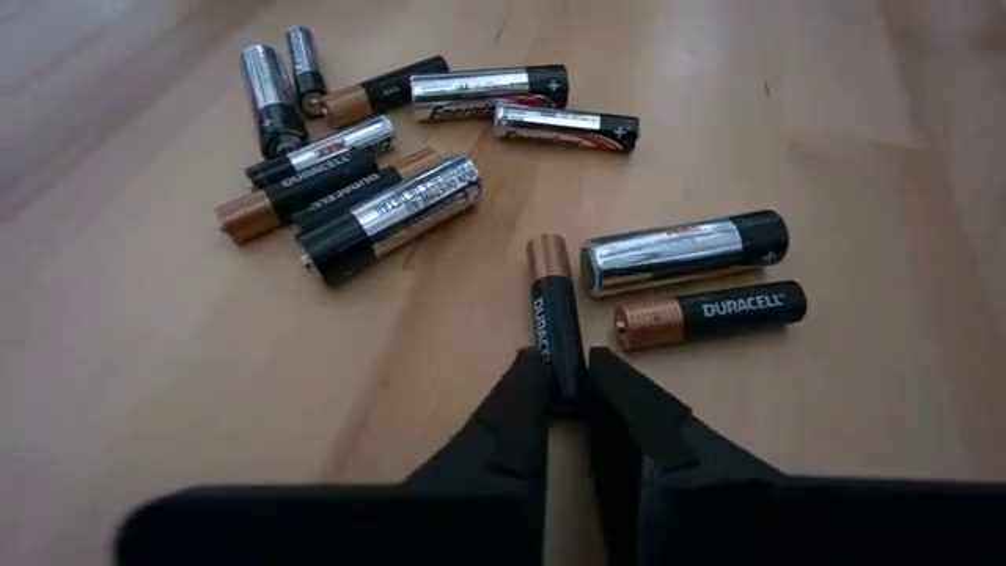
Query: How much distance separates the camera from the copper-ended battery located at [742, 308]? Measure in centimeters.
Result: About 11.3 cm from the camera.
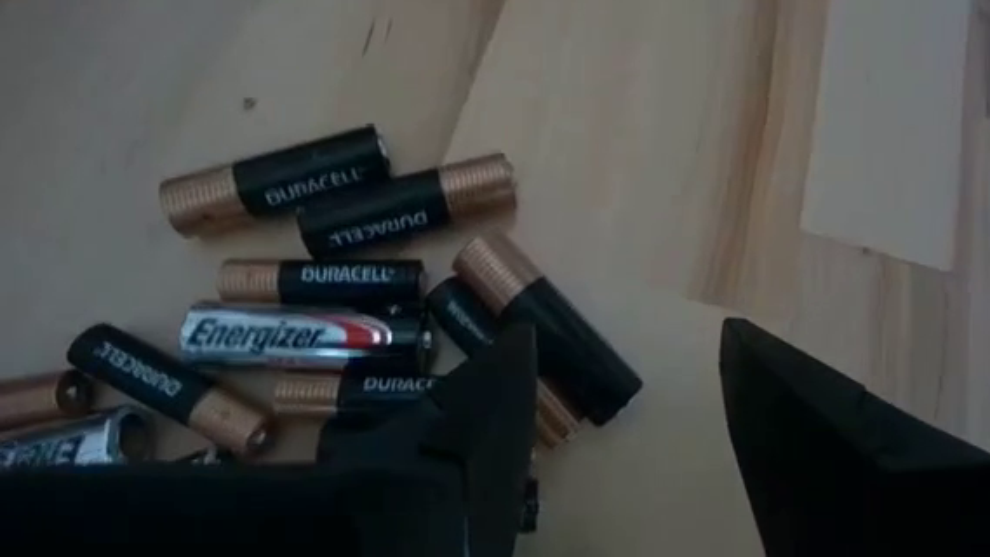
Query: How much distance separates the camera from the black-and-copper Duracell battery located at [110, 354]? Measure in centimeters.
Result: About 11.5 cm from the camera.
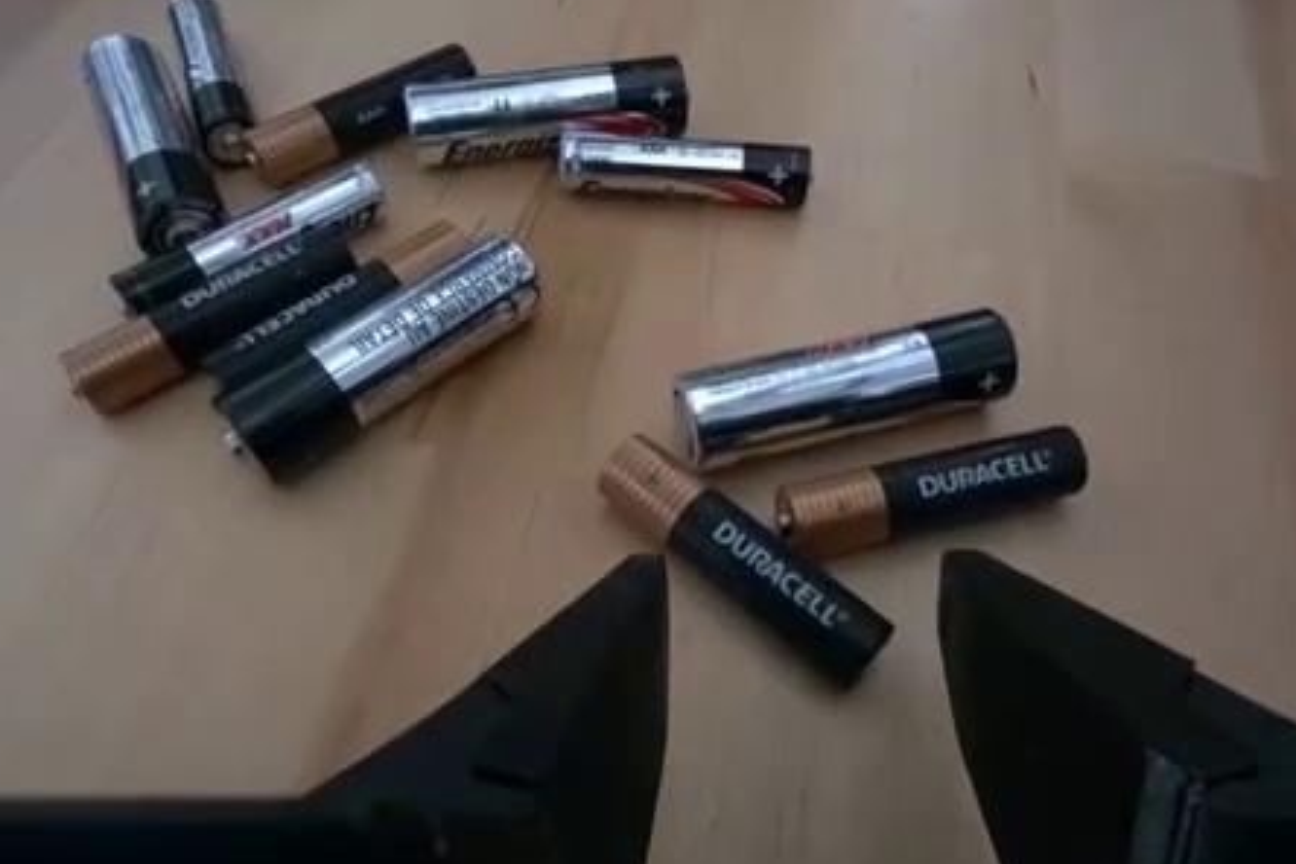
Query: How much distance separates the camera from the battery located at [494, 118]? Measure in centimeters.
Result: About 16.3 cm from the camera.
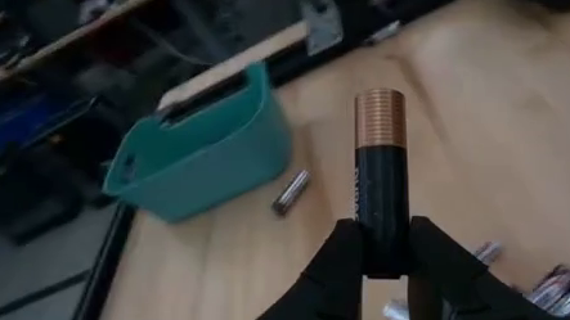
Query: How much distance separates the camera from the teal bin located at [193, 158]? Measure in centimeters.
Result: About 40.5 cm from the camera.
